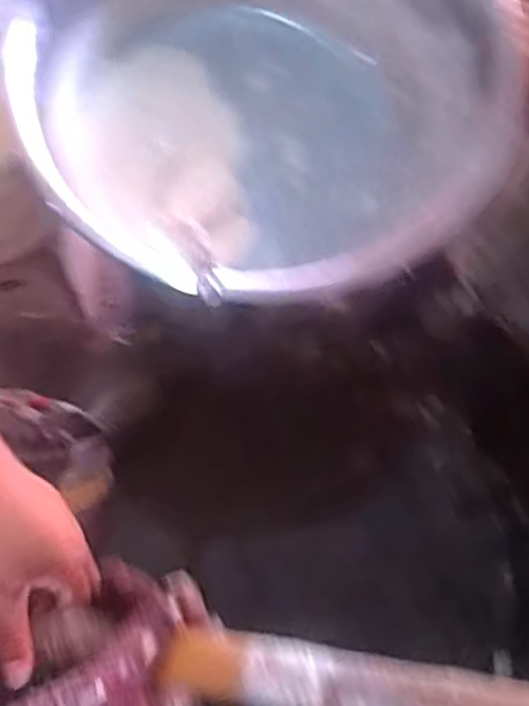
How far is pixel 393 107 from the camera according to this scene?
38.06 inches

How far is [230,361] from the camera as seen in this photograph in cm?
145.3

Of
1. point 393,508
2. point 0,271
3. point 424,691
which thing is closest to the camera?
point 424,691

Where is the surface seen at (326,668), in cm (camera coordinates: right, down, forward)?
(3.1, 17.4, 43.5)

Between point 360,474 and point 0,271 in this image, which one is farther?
point 360,474

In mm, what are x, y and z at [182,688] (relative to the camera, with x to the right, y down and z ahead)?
(-50, 190, 434)

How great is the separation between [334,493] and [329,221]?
0.667m

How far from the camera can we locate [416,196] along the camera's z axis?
2.967 feet

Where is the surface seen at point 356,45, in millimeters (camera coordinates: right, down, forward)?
(117, -414, 1031)

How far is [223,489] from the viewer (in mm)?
1477

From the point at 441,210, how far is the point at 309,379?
688mm

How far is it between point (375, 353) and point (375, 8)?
626mm

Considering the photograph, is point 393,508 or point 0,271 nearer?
point 0,271

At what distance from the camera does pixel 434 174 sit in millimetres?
896

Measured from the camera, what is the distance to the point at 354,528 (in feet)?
4.761

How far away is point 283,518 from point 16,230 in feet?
2.575

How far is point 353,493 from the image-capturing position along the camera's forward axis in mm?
1458

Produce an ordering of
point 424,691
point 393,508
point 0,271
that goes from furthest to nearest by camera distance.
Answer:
point 393,508
point 0,271
point 424,691

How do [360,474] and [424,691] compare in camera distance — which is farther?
[360,474]

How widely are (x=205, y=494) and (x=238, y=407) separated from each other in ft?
0.591

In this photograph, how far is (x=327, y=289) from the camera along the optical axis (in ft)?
2.580

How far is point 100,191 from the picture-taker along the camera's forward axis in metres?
0.979

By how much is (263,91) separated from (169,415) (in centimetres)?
67.8
